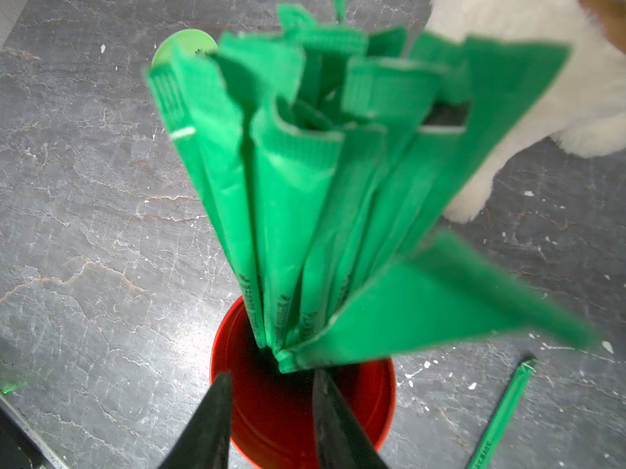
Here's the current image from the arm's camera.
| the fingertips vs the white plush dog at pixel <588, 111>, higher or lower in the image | lower |
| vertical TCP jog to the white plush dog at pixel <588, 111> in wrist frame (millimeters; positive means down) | -80 |
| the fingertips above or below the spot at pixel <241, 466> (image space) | above |
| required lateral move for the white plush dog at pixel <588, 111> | right |
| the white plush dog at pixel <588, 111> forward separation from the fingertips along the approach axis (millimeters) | 92 |
